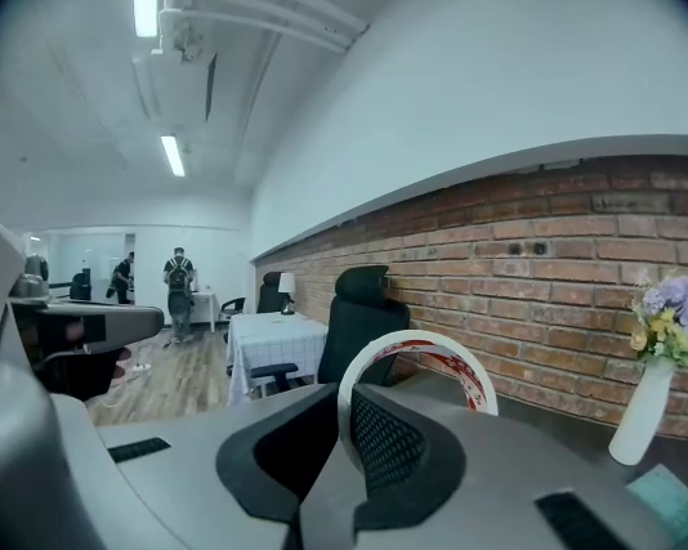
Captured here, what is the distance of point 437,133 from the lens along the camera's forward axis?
20.23 inches

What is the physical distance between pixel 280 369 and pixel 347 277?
0.58m

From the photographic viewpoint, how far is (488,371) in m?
0.48

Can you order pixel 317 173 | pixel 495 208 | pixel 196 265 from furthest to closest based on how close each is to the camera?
pixel 196 265
pixel 317 173
pixel 495 208

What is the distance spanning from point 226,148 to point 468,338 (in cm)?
375.5

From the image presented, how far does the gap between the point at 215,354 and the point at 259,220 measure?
2.11m

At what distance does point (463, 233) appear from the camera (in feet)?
1.94

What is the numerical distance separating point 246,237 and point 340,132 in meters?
3.61

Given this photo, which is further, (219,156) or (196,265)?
(196,265)

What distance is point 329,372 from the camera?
913mm

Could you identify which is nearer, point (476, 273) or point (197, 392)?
point (476, 273)

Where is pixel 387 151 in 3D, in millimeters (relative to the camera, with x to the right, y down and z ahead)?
(168, -496, 701)

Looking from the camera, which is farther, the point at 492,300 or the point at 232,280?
the point at 232,280

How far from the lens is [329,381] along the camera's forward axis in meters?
0.88

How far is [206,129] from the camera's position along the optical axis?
2.02 metres

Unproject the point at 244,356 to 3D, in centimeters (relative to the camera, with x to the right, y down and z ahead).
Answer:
(-52.2, 41.5, 90.0)

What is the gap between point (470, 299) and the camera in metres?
0.56

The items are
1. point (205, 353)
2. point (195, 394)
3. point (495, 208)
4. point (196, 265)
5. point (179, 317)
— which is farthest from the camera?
point (196, 265)

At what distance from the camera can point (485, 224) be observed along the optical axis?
0.53 meters

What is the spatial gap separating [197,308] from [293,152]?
3.52 meters

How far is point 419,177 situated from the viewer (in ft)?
1.91

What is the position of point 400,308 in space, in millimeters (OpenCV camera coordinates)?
(208, 123, 695)

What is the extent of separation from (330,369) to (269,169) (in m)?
2.76
